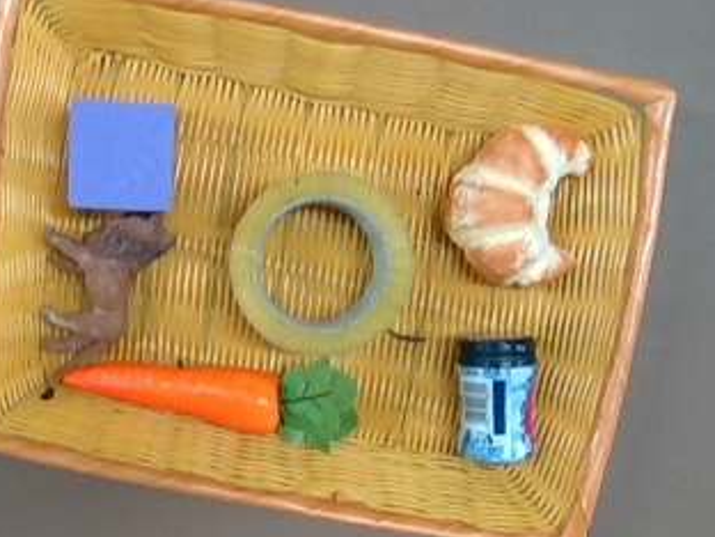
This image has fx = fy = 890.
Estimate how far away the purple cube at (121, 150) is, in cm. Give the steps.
Actual size ≈ 6.0 cm
Edge pixels: (119, 210), (123, 102)
Size in pixels = √((123 - 119)² + (210 - 102)²) = 108 px
Depth = focal length · actual size / size in pixels = 890 · 6.0 / 108 = 49.4 cm
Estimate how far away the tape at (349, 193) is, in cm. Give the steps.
Actual size ≈ 11.1 cm
Edge pixels: (230, 263), (413, 263)
Size in pixels = 413 - 230 = 183 px
Depth = focal length · actual size / size in pixels = 890 · 11.1 / 183 = 54.0 cm
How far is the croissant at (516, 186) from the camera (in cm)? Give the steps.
Actual size ≈ 9.4 cm
Edge pixels: (502, 282), (526, 125)
Size in pixels = √((526 - 502)² + (282 - 125)²) = 159 px
Depth = focal length · actual size / size in pixels = 890 · 9.4 / 159 = 52.6 cm
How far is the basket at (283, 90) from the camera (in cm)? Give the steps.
Actual size ≈ 28.5 cm
Edge pixels: (256, 502), (344, 21)
Size in pixels = √((344 - 256)² + (502 - 21)²) = 489 px
Depth = focal length · actual size / size in pixels = 890 · 28.5 / 489 = 51.9 cm
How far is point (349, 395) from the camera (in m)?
0.57
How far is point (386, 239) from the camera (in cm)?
53.6
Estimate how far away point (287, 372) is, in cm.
57.4
